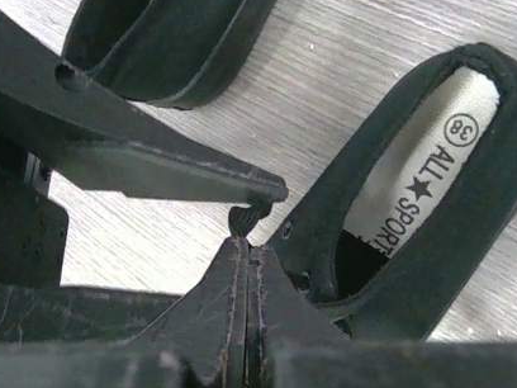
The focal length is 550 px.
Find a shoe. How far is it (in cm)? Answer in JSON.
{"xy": [382, 241], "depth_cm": 23.2}
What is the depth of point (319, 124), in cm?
26.5
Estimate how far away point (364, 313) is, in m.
0.192
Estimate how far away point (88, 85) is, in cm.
15.1
